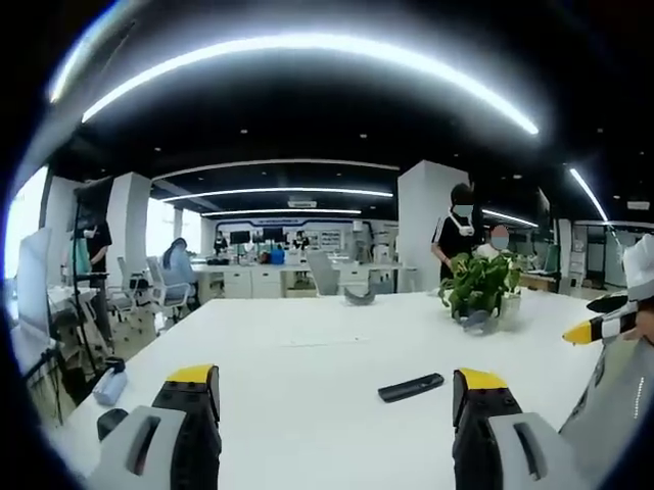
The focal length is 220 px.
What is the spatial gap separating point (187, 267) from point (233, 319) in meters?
1.700

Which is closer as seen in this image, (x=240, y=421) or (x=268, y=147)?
(x=240, y=421)

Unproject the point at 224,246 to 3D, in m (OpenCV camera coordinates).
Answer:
(-2.477, -0.341, 4.219)

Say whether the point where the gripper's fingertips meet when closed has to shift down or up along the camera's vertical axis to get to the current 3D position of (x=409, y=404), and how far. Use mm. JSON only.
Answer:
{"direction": "down", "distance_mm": 222}

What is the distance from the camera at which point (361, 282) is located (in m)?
2.834

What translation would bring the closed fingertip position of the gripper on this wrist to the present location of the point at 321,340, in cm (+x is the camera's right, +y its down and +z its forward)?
(-5.1, 19.5, 52.3)

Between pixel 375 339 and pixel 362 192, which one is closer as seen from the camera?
pixel 375 339

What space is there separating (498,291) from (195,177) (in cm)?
455.2

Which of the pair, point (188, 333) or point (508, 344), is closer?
point (508, 344)

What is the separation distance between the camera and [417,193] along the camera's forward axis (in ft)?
9.661

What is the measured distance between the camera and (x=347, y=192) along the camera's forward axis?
14.530ft

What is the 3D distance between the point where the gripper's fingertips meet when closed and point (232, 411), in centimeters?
33.5

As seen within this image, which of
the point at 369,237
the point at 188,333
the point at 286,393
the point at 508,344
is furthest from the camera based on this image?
the point at 369,237

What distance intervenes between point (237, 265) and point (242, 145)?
67.01 inches

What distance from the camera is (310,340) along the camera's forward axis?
64.7 cm

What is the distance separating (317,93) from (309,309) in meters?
2.035

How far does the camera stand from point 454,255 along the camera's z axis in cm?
152.5

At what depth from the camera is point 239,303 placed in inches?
40.48

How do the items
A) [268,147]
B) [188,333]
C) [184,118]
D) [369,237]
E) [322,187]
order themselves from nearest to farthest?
[188,333] < [184,118] < [268,147] < [322,187] < [369,237]

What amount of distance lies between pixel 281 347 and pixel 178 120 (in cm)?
291.0

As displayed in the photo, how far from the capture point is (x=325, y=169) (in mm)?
3632

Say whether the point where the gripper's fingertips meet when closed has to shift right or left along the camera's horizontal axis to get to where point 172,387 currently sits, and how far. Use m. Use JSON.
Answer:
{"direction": "left", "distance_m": 0.075}

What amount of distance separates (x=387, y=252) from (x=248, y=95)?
3.065m

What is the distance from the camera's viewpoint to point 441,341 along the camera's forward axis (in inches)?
23.67

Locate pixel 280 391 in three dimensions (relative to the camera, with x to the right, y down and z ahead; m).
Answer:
(-0.119, 0.266, 0.376)

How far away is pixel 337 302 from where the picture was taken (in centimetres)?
111.3

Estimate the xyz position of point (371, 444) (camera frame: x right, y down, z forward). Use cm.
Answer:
(5.0, 27.8, 24.0)
